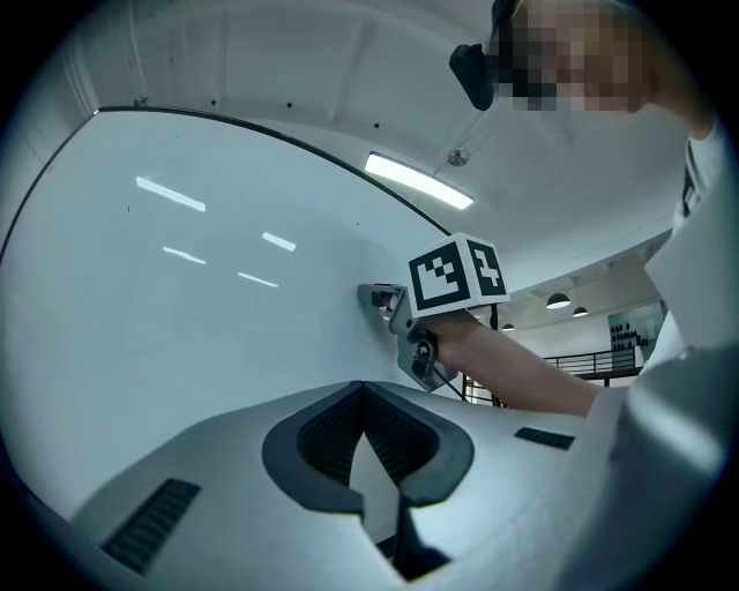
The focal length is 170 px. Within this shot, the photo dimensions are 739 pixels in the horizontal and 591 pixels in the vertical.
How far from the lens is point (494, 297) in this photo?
137 millimetres

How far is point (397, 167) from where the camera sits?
1.333 meters

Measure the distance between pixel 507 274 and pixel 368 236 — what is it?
2.797 meters

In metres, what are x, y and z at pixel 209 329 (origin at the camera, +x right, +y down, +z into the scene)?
(-0.188, 0.040, 0.163)

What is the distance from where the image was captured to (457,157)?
1.139 metres

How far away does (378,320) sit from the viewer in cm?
30.3

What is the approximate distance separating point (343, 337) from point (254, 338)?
0.125m

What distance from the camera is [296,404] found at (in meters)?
0.070

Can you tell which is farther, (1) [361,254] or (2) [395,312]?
(1) [361,254]

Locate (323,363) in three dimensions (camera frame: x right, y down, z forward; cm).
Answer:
(-6.3, 9.6, 23.5)

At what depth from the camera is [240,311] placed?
7.42 inches

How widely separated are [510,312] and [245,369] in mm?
5844

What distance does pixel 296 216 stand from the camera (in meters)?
0.256

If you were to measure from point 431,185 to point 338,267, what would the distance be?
169.5 cm

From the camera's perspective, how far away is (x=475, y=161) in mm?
1700

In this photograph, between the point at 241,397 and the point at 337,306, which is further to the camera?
the point at 337,306

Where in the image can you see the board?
(173,312)

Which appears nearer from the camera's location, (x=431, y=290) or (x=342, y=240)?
(x=431, y=290)
